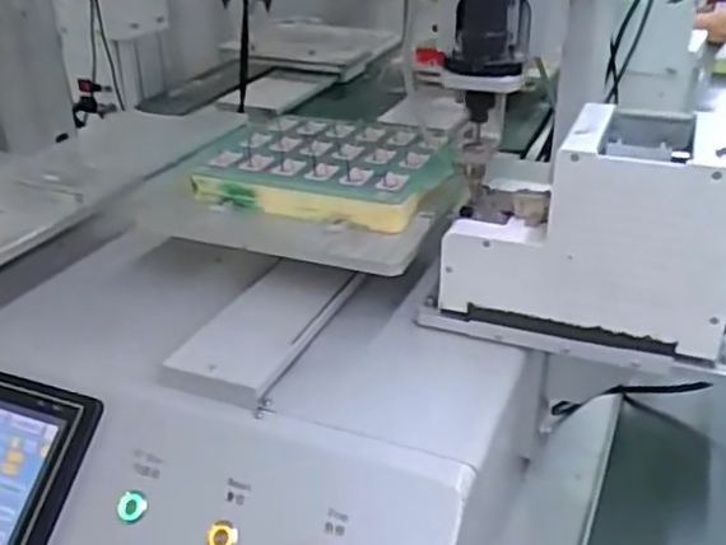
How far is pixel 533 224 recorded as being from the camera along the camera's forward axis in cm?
58.9

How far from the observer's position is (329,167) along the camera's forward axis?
657 mm

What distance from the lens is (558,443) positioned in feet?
2.337

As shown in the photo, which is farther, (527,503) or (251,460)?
(527,503)

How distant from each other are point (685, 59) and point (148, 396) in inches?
32.55

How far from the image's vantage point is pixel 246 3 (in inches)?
57.30

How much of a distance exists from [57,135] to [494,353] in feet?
2.407

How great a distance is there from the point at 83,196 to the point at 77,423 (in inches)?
8.83

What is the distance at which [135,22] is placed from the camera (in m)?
1.351

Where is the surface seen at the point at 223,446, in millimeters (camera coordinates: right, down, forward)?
(-94, 117, 517)

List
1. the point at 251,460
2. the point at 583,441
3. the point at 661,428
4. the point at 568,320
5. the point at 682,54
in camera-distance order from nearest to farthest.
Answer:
the point at 251,460 → the point at 568,320 → the point at 661,428 → the point at 583,441 → the point at 682,54

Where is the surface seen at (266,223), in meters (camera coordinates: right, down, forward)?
(-0.082, -0.042, 0.651)

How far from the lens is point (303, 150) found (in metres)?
0.688

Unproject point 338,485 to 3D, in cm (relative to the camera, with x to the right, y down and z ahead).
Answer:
(-1.6, 13.3, 48.0)

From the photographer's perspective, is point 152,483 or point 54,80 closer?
point 152,483

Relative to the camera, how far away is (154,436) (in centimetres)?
53.2

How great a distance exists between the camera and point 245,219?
649 mm

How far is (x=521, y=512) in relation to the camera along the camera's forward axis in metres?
0.627

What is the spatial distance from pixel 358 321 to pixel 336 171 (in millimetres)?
130

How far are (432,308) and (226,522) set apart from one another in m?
0.230

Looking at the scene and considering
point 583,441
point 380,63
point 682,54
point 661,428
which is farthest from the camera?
point 380,63

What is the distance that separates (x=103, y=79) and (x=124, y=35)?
8.8 cm
